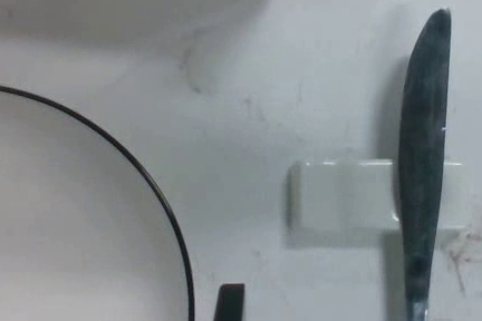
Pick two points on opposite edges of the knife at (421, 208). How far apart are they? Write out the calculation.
True size: about 1.7 cm
Opposite edges: (397, 207), (440, 209)
Size in the image = sqrt((440 - 397)^2 + (209 - 207)^2) = 43 px
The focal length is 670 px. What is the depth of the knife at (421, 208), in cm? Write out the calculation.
Depth = focal length * true size / size in the image = 670 * 1.7 / 43 = 26.5 cm
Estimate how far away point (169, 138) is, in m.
0.28
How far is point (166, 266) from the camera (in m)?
0.28
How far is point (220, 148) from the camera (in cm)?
28.6
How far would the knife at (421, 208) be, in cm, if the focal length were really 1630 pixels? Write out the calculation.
Depth = focal length * true size / size in the image = 1630 * 1.7 / 43 = 64.4 cm
